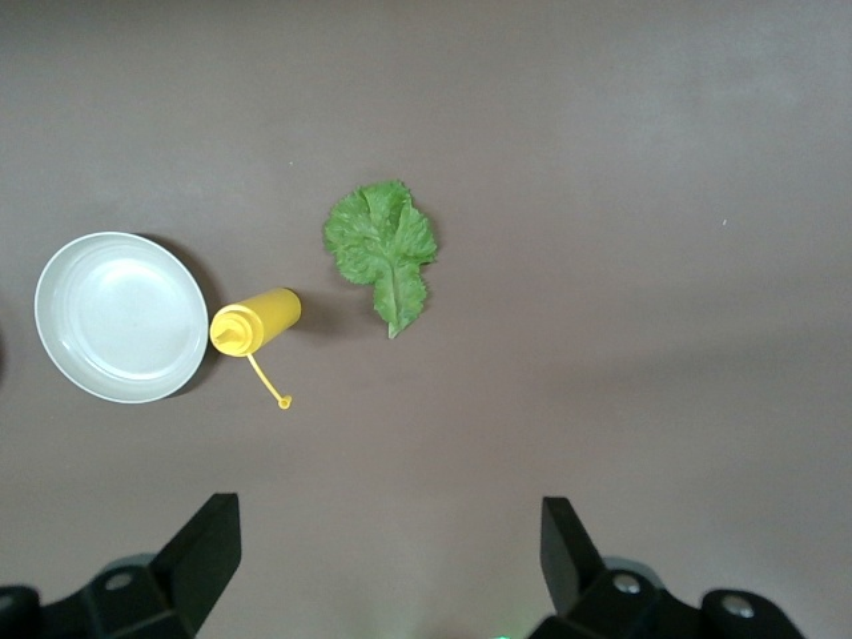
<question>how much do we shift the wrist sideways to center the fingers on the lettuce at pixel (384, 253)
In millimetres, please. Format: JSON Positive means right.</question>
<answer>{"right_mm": -35}</answer>
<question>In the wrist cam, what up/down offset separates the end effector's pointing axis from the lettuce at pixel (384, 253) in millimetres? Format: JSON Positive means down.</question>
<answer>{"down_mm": -87}</answer>
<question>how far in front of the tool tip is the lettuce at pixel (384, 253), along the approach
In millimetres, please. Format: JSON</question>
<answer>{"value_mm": 422}</answer>
